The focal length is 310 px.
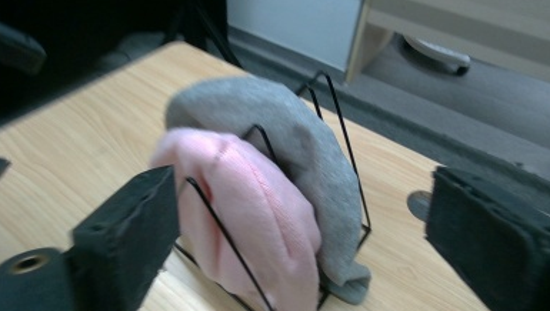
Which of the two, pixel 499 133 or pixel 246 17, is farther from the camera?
pixel 246 17

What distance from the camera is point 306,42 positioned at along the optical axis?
156.1 centimetres

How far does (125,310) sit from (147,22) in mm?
1939

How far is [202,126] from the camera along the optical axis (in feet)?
0.825

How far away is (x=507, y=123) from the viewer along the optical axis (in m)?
1.408

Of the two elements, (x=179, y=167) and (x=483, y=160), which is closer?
(x=179, y=167)

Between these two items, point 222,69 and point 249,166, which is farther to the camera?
point 222,69

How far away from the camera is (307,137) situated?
21.8cm

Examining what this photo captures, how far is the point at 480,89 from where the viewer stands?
1.577 metres

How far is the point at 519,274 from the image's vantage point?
61mm

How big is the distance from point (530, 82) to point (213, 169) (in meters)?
2.052

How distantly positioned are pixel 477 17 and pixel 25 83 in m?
1.817

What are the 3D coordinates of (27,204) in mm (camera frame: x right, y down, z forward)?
(-301, 60, 374)

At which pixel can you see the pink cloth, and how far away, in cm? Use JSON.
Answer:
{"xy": [250, 210], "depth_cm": 18.1}

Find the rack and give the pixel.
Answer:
[349, 141]

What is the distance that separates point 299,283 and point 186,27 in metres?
1.558

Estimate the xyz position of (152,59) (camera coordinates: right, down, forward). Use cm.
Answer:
(-23.5, -18.5, 59.7)

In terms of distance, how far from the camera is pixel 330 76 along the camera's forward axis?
157.5 centimetres

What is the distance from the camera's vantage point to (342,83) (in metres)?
1.564
